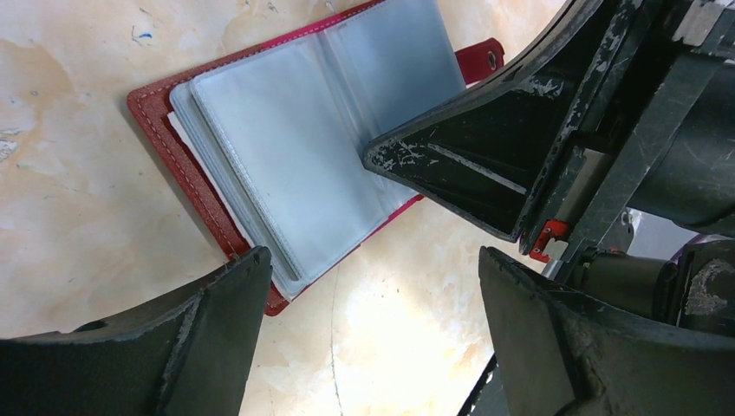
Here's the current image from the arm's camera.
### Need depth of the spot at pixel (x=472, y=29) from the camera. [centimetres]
23.9 centimetres.

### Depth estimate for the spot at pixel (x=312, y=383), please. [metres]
0.184 metres.

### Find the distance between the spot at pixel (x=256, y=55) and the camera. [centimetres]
15.0 centimetres.

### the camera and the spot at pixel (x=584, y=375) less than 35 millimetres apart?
Nope.

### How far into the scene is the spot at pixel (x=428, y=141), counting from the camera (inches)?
6.5 inches.

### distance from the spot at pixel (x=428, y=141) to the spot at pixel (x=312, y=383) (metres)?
0.129 metres.

